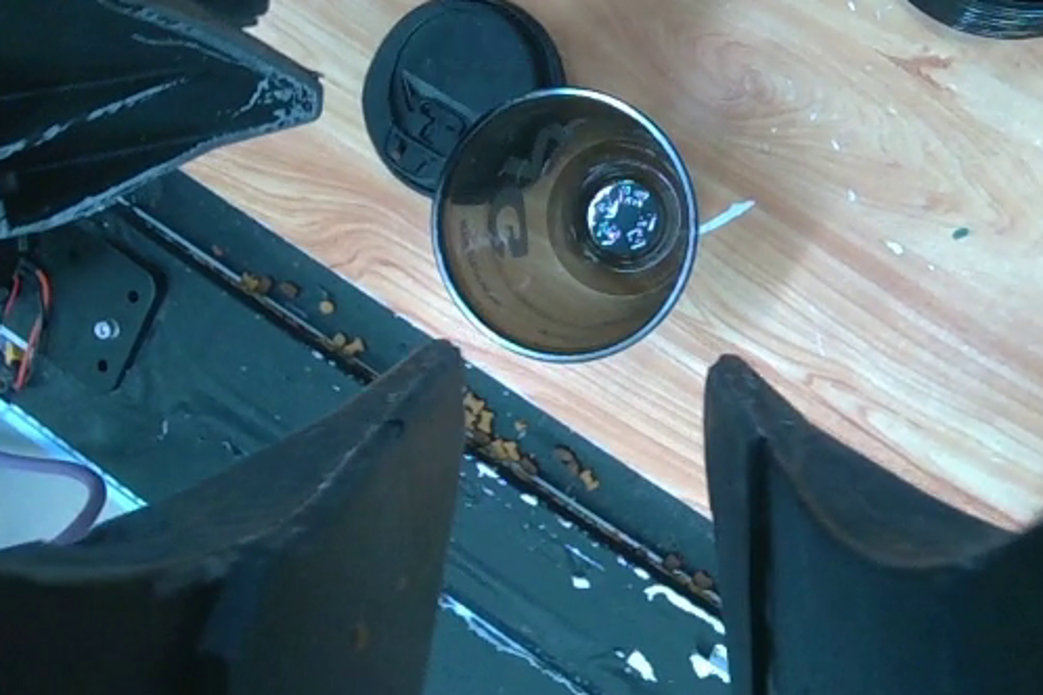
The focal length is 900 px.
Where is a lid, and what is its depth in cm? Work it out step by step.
Location: (468, 55)
Edges: (372, 142), (526, 15)
Apparent size = √((526 − 372)² + (142 − 15)²) = 200 px
Physical size ≈ 8.6 cm
Distance from the camera = focal length × physical size ÷ apparent size = 900 × 8.6 ÷ 200 = 38.7 cm
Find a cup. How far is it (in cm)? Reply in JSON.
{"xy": [568, 229], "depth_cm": 38.7}
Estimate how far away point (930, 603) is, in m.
0.046
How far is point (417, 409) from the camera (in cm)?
11.9
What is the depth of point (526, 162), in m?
0.352
